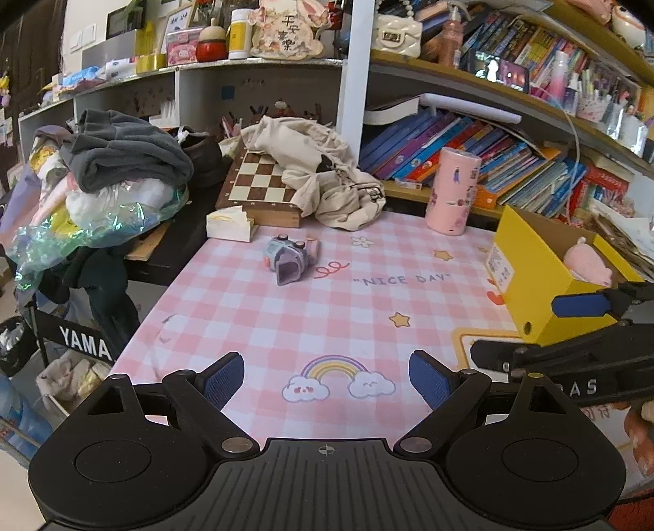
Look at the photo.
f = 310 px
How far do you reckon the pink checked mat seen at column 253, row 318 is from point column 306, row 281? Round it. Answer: approx. 0.10 metres
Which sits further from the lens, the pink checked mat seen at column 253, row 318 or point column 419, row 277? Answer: point column 419, row 277
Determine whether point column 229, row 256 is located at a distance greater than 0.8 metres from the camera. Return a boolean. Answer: false
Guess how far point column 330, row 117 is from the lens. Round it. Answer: approx. 0.76 metres
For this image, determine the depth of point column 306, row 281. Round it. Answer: approx. 0.40 metres
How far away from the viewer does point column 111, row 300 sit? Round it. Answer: approx. 0.35 metres
